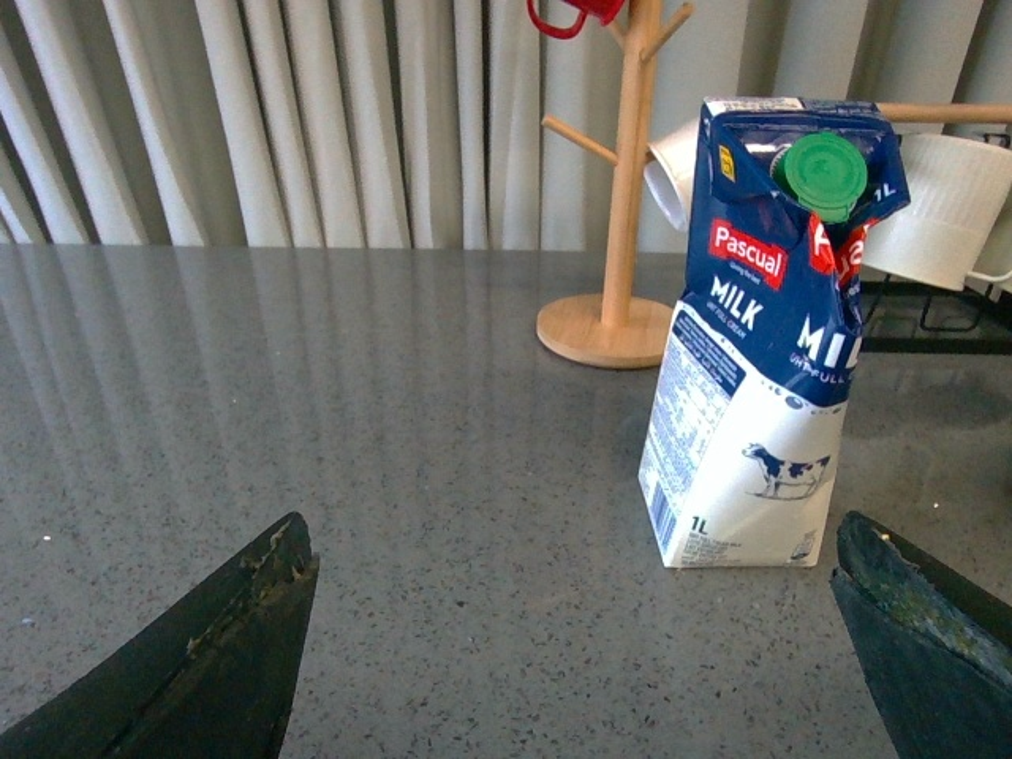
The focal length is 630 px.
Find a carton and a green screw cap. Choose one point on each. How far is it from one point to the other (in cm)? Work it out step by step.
Carton: at (764, 340), depth ≈ 24.2 cm
Green screw cap: at (824, 173), depth ≈ 22.2 cm
Offset across the image ≈ 5.9 cm
Depth offset = 24.2 - 22.2 = 2.0 cm
Total distance = √(offset across the image² + depth offset²) = √(5.9² + 2.0²) = 6.2 cm
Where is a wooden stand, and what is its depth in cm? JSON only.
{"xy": [612, 331], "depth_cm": 50.5}
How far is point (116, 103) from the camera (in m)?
0.654
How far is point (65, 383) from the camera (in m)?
0.443
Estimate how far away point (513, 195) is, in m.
0.689
